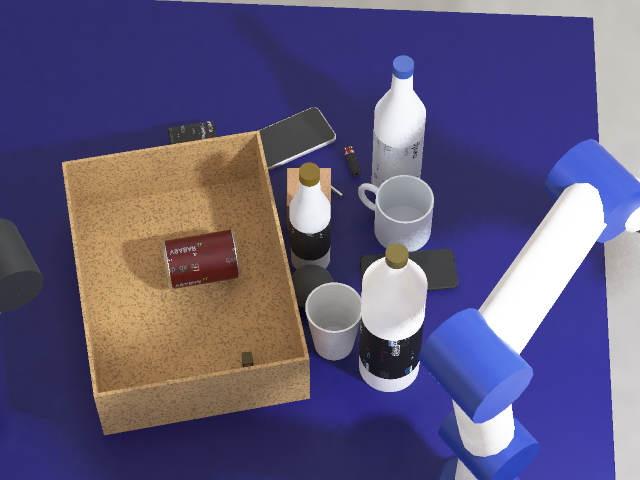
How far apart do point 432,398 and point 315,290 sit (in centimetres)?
23.2

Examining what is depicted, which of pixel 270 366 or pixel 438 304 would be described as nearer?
pixel 270 366

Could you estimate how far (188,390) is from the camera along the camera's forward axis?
2.230 metres

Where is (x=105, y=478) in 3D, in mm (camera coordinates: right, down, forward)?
(-302, 335, 2258)

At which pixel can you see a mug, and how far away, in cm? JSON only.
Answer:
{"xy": [401, 211], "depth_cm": 249.3}

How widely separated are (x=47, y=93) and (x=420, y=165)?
0.634m

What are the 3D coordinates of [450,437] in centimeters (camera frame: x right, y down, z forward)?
(16.8, 25.4, 206.8)

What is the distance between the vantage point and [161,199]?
2.507 metres

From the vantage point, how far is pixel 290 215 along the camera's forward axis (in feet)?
7.665

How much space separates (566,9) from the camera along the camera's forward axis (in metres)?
3.674

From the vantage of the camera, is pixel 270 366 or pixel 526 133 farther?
pixel 526 133

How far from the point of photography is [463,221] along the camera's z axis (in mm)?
2488

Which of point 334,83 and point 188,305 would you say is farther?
point 334,83

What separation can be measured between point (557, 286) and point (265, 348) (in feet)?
1.939

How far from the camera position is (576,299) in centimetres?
241.2

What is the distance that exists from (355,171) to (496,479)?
651mm

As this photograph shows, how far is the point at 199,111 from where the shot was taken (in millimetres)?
2603

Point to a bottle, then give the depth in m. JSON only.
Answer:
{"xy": [310, 220], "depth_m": 2.315}

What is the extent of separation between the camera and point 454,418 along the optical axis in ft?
6.757
